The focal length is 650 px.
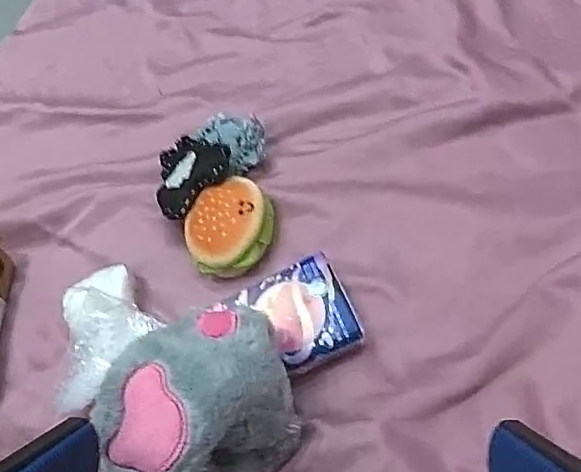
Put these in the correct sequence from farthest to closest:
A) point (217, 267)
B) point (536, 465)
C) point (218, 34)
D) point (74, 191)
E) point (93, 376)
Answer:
point (218, 34)
point (74, 191)
point (217, 267)
point (93, 376)
point (536, 465)

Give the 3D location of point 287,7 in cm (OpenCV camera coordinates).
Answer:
(-0.3, -19.3, 52.3)

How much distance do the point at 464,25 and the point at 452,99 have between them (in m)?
0.068

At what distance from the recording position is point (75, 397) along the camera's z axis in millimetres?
329

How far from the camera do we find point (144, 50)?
1.868 feet

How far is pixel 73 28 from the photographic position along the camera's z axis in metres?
0.657

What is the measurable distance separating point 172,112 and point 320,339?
26.0cm

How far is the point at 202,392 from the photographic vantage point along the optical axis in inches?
9.79

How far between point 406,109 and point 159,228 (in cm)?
17.4

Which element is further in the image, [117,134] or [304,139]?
[117,134]

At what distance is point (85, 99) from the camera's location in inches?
22.14

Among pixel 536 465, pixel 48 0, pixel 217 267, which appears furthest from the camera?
pixel 48 0

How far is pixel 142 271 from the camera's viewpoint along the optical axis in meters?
0.399

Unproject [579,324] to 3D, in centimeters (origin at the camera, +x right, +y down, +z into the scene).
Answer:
(13.4, 4.0, 27.7)

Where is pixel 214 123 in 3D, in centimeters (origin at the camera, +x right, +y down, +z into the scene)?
(-5.2, -7.7, 44.0)

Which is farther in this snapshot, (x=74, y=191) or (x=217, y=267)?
(x=74, y=191)

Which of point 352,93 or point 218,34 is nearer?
point 352,93

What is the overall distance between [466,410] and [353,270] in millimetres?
102

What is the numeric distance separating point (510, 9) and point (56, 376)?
38.8 cm

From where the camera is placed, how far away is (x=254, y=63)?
1.611ft

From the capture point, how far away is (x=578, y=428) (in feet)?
0.822

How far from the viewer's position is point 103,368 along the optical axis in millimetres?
323

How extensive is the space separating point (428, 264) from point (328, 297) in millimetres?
57
